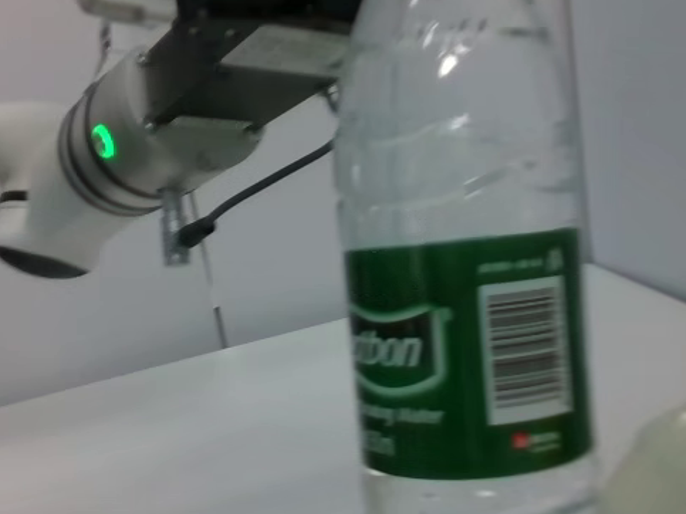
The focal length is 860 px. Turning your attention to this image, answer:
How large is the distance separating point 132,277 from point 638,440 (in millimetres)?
500

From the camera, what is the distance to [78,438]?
648mm

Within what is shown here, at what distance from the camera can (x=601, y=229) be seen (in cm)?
82.0

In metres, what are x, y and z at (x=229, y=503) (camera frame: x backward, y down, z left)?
(-0.522, 0.150, 0.069)

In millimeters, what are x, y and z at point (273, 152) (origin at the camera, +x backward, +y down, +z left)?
(-771, -93, 62)

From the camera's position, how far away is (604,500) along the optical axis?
364 mm

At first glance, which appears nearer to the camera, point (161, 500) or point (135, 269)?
point (161, 500)

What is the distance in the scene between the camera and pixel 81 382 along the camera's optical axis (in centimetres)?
77.7

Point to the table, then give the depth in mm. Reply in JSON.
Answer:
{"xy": [152, 491], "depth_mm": 551}

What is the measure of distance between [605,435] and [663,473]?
13.5 cm

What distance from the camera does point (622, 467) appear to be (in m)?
0.382

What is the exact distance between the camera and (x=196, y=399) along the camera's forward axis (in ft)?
2.238

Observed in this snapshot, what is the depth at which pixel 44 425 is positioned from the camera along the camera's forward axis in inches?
26.87

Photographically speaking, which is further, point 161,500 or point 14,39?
point 14,39

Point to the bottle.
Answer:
(470,293)

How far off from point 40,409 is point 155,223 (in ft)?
0.601

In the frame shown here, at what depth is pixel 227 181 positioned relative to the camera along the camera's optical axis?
0.770m

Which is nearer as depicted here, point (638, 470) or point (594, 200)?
point (638, 470)

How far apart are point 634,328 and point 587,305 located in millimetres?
69
